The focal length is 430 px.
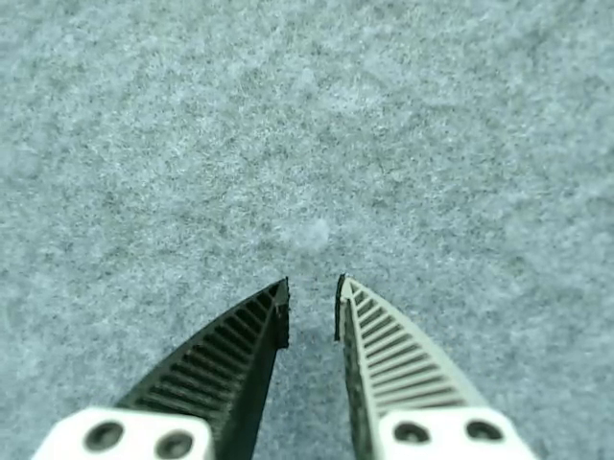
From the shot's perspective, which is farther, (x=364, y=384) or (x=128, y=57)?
(x=128, y=57)

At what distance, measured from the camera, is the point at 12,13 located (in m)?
0.160

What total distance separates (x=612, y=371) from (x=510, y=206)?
5.5 cm

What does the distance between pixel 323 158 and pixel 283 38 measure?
0.044 metres

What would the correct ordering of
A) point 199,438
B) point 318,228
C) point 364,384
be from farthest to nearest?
point 318,228
point 364,384
point 199,438

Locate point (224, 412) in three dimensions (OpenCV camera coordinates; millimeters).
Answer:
(-15, 34, 81)

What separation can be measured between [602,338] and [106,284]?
0.511ft

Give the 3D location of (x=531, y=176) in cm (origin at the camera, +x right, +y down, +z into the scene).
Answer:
(6.9, -1.6, 13.3)

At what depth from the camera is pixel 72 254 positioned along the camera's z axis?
0.488 ft

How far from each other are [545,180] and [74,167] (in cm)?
15.5

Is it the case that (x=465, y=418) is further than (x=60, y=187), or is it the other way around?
(x=60, y=187)

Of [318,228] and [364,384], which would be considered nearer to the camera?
[364,384]

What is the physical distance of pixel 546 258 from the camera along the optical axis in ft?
0.428

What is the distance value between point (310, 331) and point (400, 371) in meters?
0.046

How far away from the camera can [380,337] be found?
10.6 centimetres

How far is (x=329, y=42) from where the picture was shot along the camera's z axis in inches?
5.68

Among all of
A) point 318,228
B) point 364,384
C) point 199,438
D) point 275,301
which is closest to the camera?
point 199,438

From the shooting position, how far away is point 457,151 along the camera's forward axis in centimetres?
13.6

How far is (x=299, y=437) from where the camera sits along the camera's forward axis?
13.4cm

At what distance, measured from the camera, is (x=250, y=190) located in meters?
0.143

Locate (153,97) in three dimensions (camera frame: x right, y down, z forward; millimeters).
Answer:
(-53, -45, 150)

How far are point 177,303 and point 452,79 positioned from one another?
4.51 inches

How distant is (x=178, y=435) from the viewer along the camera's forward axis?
0.069 meters
